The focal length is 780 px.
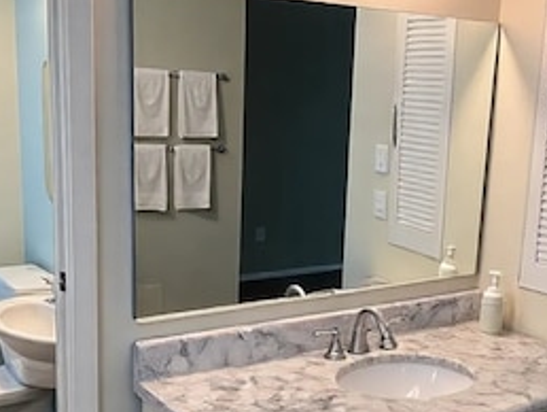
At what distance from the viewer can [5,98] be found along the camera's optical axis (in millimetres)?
3497

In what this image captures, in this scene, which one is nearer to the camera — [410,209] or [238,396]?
[238,396]

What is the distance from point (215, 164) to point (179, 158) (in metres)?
0.14

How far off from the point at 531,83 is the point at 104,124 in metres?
1.33

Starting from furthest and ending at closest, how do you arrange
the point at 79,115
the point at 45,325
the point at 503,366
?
the point at 45,325, the point at 503,366, the point at 79,115

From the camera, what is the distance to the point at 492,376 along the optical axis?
6.82 ft

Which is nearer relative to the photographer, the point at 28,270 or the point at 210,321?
the point at 210,321

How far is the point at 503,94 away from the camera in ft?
8.26

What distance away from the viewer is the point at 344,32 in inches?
88.3

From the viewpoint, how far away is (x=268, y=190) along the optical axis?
2.27m

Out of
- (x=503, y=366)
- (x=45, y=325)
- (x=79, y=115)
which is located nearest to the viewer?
(x=79, y=115)

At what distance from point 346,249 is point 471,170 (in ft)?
1.73

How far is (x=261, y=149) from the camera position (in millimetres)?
2252

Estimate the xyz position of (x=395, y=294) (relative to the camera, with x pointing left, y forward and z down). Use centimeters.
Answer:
(-39, 244, 28)

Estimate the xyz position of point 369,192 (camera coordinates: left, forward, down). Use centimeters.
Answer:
(-31, 245, -4)

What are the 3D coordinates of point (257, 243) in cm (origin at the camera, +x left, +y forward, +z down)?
(4, 222, 11)

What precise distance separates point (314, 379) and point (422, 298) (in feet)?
2.04

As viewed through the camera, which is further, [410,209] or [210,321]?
[410,209]

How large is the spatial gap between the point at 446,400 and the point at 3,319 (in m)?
1.80

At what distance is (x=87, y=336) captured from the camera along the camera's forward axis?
189 centimetres

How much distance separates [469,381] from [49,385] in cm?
159

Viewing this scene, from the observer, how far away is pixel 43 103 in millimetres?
3236

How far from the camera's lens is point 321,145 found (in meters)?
2.35
